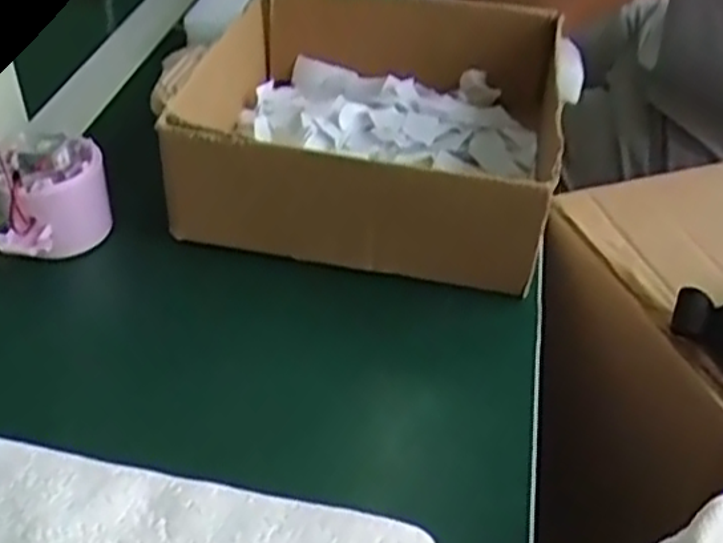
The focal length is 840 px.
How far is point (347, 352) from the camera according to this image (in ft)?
1.451

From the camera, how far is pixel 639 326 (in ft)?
1.426

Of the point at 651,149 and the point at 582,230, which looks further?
the point at 651,149

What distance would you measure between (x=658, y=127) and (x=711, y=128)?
0.069m

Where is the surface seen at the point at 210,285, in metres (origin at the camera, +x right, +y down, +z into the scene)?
(-0.082, 0.008, 0.457)

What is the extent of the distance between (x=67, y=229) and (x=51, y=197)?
0.019 metres

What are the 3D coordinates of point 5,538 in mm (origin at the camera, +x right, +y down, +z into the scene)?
(-133, 100, 313)

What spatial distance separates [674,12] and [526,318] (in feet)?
1.283

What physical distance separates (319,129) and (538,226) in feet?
0.531

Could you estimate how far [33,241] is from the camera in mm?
421

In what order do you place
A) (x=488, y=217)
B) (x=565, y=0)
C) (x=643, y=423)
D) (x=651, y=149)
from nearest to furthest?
1. (x=488, y=217)
2. (x=643, y=423)
3. (x=565, y=0)
4. (x=651, y=149)

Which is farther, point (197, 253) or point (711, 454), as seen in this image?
point (197, 253)

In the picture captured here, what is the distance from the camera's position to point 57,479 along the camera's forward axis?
0.332 meters

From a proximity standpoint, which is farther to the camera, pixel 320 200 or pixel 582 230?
pixel 582 230

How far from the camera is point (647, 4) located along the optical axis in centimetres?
88.8

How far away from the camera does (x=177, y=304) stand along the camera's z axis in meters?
0.459

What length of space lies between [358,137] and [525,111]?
5.08 inches

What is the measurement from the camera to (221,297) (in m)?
0.457

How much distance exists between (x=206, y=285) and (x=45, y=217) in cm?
9.0

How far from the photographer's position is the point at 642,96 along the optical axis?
2.628 feet

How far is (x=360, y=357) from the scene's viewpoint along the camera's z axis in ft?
1.444

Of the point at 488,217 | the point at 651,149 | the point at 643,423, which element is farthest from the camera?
the point at 651,149

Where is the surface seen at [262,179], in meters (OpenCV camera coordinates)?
(-0.049, -0.046, 0.415)
